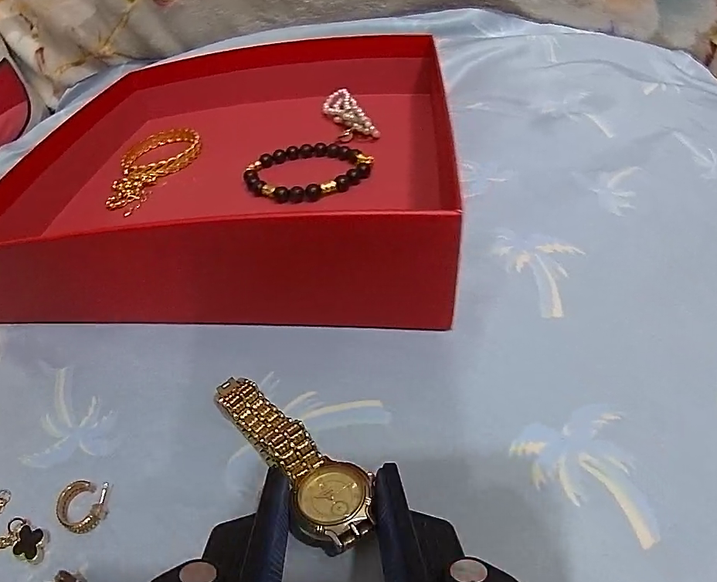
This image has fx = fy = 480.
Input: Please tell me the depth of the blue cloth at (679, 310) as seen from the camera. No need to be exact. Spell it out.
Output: six inches
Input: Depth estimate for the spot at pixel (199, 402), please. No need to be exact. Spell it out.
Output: six inches
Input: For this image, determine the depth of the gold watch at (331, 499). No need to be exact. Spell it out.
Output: four inches
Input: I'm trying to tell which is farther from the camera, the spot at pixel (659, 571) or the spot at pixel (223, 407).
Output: the spot at pixel (223, 407)
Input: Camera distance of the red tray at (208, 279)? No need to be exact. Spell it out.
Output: six inches
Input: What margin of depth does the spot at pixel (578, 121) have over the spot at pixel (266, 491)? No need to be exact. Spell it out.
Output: seven inches
